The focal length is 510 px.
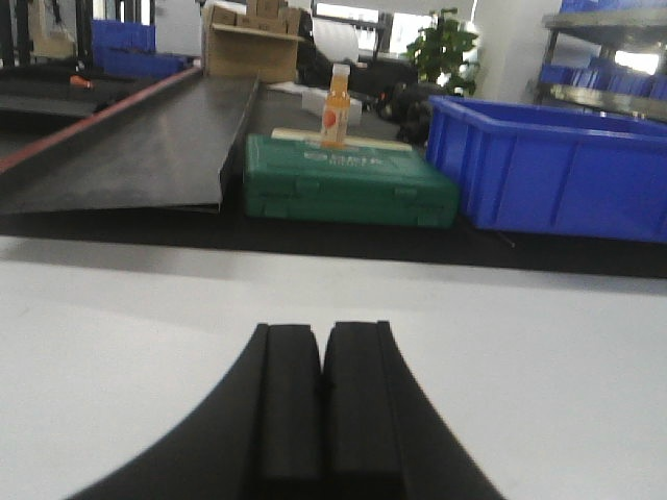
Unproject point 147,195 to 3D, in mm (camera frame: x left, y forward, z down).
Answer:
(236, 699, -41)

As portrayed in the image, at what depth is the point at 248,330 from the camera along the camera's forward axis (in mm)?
565

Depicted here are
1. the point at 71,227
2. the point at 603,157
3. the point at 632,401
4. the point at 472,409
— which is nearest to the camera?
the point at 472,409

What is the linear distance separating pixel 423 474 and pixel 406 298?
2.050 ft

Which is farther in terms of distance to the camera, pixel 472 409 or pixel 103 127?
pixel 103 127

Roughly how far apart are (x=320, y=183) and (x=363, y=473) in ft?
2.34

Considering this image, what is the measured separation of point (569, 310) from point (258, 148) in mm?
540

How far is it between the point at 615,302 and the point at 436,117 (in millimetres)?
483

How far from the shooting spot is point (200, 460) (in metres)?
0.07

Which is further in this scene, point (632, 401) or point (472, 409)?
point (632, 401)

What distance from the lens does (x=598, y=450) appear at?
0.45 meters

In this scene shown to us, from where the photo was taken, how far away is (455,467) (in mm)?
72

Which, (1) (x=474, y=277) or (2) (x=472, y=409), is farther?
(1) (x=474, y=277)

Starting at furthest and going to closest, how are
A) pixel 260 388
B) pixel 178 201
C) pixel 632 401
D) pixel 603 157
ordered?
pixel 603 157
pixel 178 201
pixel 632 401
pixel 260 388

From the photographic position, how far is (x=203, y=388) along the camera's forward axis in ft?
1.53

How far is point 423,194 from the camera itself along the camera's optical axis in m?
0.81

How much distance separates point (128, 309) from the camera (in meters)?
0.58

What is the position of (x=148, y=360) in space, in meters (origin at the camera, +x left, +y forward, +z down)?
(0.166, 0.494, 0.130)

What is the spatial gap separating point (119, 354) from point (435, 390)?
0.31m

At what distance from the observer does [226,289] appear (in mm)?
647

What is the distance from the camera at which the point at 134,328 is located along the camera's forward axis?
542mm

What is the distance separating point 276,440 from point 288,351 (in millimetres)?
24

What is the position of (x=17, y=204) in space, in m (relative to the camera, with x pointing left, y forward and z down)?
(0.400, 0.683, -0.027)
